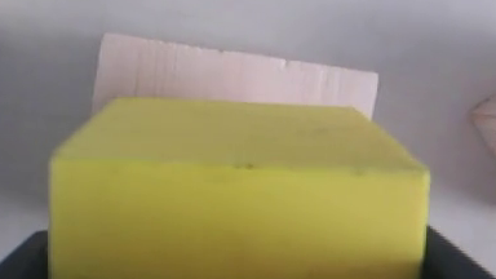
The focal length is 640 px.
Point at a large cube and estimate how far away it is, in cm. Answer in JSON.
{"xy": [230, 78], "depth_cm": 18.0}
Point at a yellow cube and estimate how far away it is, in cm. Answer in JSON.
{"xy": [237, 253], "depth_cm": 9.4}
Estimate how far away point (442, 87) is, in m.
0.255
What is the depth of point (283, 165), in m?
0.093
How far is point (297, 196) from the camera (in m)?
0.093
